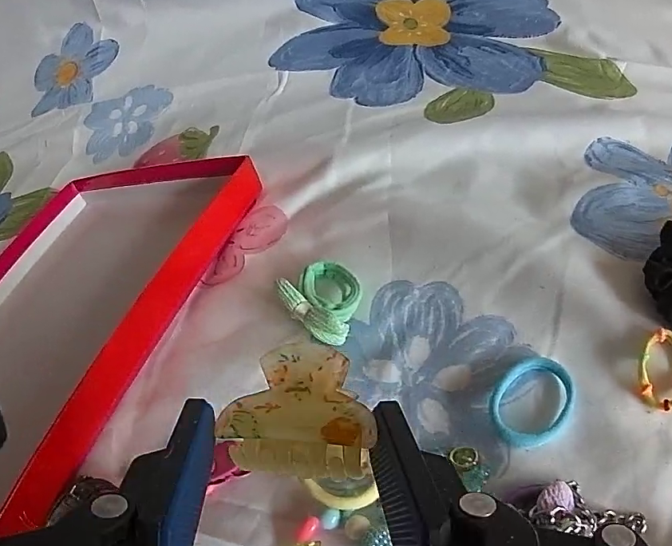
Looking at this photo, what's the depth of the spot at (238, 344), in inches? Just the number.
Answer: 9.6
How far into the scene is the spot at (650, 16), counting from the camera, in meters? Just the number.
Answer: 0.371
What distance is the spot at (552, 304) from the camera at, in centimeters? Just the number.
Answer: 21.3
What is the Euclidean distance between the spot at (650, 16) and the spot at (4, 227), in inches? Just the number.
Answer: 27.3
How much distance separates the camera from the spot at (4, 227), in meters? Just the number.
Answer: 0.421
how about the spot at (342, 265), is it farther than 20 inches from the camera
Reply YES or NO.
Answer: NO.
